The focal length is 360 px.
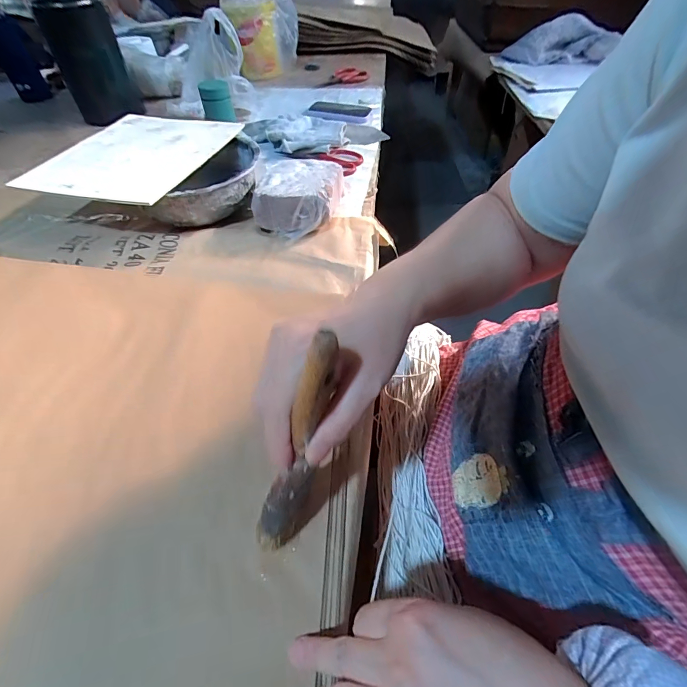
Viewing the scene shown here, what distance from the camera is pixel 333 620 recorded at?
0.807 ft

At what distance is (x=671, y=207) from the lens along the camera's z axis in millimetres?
165

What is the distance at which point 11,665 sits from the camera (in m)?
0.217

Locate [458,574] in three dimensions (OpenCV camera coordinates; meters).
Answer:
(0.110, 0.221, 0.350)

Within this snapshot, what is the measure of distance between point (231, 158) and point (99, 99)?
71.4 centimetres

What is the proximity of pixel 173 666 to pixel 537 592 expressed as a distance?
249 millimetres

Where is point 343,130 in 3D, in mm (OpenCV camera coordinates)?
(1, -437, 748)

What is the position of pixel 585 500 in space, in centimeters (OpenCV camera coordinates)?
(15.1, 9.8, 22.7)

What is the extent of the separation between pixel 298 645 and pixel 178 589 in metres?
0.095

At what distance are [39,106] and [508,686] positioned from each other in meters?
1.560

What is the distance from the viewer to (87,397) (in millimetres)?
321

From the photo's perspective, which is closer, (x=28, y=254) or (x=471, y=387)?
(x=471, y=387)

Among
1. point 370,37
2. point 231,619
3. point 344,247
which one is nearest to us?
point 231,619

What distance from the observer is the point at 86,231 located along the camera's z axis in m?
0.585

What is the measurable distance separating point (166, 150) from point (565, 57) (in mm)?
1616

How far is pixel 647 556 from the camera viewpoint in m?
0.207

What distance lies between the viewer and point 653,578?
8.18 inches

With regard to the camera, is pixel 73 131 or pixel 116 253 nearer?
pixel 116 253

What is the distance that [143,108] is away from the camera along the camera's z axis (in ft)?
3.348

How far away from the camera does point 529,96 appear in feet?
4.138

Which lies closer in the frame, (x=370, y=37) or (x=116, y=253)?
(x=116, y=253)

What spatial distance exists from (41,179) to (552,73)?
5.669 feet

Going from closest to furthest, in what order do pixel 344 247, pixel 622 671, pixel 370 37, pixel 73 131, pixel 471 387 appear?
pixel 622 671 < pixel 471 387 < pixel 344 247 < pixel 73 131 < pixel 370 37
